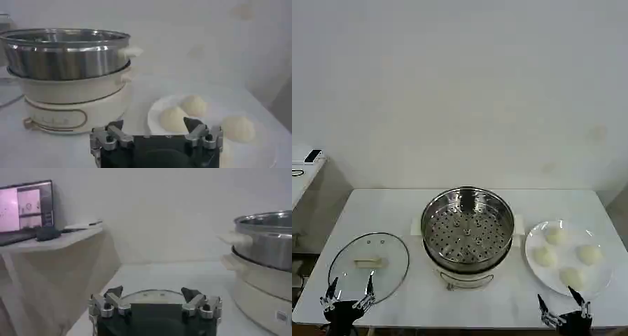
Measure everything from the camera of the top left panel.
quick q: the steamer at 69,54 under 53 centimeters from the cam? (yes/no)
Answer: Yes.
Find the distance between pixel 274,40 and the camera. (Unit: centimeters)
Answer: 63.4 centimeters.
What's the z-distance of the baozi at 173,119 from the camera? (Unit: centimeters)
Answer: 41.4 centimeters.
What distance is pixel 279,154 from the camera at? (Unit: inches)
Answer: 13.8 inches.
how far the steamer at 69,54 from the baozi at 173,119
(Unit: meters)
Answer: 0.299 meters.
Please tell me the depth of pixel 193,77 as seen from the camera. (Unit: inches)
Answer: 29.5 inches.
